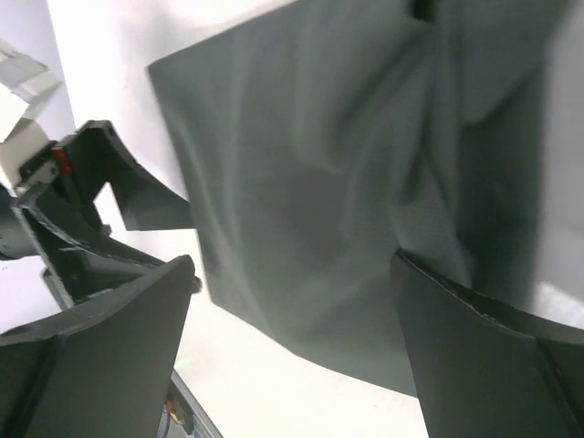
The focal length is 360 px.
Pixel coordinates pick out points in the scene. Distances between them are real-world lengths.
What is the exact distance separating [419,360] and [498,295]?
0.169ft

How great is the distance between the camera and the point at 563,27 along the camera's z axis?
10.9cm

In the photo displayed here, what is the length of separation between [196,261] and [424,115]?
0.299 m

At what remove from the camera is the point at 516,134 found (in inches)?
4.93

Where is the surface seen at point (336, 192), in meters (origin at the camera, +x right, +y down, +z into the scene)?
(0.022, -0.016, 0.180)

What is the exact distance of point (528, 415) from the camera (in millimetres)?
65

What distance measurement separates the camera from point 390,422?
227 mm

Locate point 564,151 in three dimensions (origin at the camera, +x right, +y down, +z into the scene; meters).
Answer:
(0.091, -0.024, 0.119)

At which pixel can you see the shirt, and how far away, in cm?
(310, 182), 19.1 cm

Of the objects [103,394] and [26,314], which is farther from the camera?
[26,314]

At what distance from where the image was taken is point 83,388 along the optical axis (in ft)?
0.240

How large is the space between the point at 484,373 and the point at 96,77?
525mm

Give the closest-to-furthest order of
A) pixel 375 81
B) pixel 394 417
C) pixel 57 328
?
pixel 57 328, pixel 375 81, pixel 394 417

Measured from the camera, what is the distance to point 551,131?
119mm

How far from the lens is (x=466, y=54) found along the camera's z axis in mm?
124

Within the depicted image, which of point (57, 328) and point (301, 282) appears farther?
point (301, 282)

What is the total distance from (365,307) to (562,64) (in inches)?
5.02

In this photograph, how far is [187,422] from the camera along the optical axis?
60.3 cm
